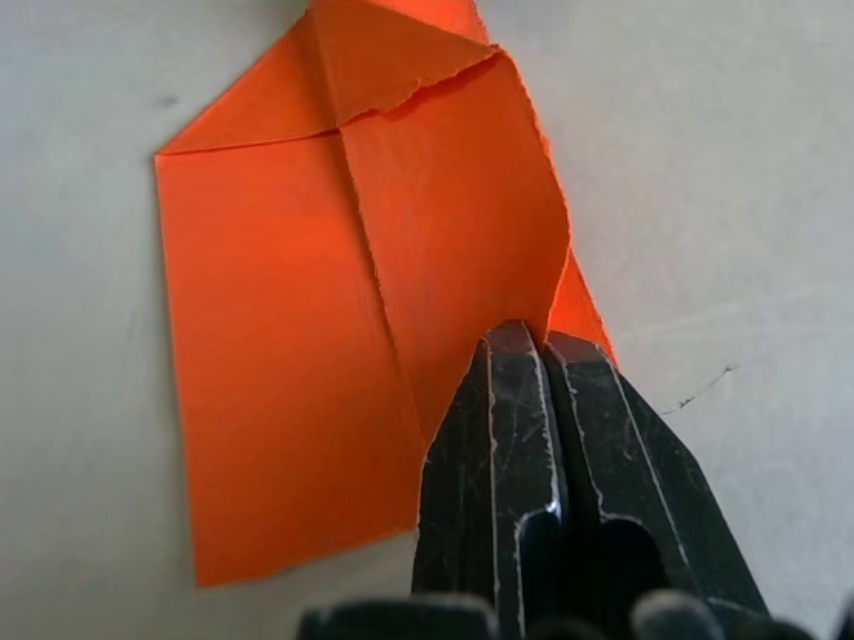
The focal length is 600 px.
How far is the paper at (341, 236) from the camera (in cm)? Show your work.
Real span ≈ 7.4 cm
Opposite edges: (168, 290), (553, 172)
Apparent span = √((553 − 168)² + (290 − 172)²) = 403 px
Distance = focal length × real span / apparent span = 600 × 7.4 / 403 = 11.0 cm
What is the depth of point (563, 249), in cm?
11.1
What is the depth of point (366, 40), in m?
0.13
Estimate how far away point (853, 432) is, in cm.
10.4
